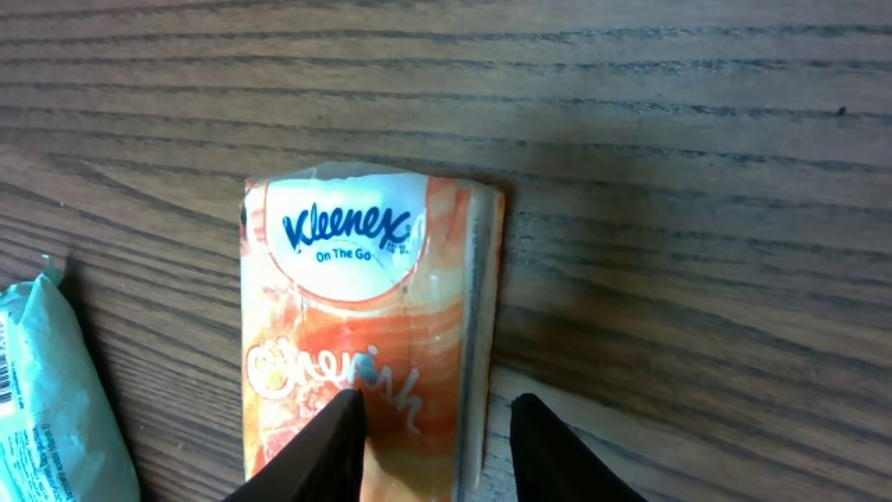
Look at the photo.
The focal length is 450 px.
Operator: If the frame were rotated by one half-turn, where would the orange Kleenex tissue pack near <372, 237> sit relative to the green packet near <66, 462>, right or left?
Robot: left
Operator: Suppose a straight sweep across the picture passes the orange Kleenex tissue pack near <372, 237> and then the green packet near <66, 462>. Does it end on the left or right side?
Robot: left
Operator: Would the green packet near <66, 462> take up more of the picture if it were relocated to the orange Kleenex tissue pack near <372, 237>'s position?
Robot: yes
